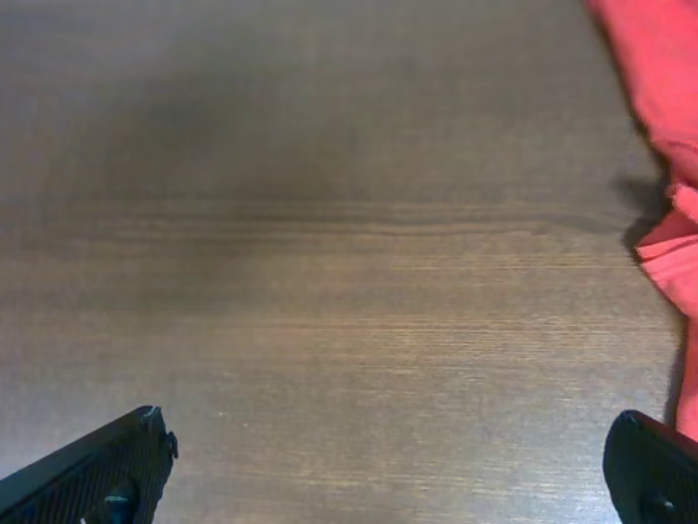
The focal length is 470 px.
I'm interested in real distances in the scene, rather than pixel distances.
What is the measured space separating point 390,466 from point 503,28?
38.1cm

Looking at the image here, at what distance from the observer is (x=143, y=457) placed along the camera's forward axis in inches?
3.50

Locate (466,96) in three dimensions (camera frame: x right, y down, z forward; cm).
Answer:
(10.2, -14.3, 40.0)

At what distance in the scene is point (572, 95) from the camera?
383 mm

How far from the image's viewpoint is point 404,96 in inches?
16.14

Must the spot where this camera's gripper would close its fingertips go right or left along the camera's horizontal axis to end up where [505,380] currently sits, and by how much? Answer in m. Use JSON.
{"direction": "right", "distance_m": 0.102}

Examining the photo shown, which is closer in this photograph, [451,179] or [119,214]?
[451,179]

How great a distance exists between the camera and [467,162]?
1.244 ft

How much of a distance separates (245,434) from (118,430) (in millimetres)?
277

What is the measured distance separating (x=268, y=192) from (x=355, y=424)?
198 millimetres

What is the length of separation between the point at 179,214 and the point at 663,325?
1.263ft

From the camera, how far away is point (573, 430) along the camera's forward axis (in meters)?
0.304

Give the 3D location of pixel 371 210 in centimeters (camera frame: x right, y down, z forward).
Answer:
(1.9, -4.1, 37.9)

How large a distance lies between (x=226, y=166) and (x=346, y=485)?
273 millimetres

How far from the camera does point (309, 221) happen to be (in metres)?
0.386

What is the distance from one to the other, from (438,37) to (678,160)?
0.752ft

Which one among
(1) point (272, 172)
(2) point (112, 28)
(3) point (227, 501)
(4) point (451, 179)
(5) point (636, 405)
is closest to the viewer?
(5) point (636, 405)

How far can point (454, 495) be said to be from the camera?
30.5 centimetres

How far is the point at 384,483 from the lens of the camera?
0.315 m

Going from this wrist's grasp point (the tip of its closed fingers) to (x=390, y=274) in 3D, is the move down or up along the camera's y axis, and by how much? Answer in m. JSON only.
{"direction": "up", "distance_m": 0.025}

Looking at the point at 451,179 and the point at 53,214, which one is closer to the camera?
the point at 451,179

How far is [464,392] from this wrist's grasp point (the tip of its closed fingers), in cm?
24.8

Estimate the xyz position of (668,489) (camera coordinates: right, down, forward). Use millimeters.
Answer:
(52, 37, 72)

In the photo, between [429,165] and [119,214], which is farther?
[119,214]

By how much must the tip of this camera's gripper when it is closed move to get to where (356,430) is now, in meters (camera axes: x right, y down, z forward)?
(-0.001, 0.082, 0.234)

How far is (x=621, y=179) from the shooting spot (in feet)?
1.154

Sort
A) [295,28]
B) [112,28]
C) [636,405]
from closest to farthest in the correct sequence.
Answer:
[636,405] → [295,28] → [112,28]
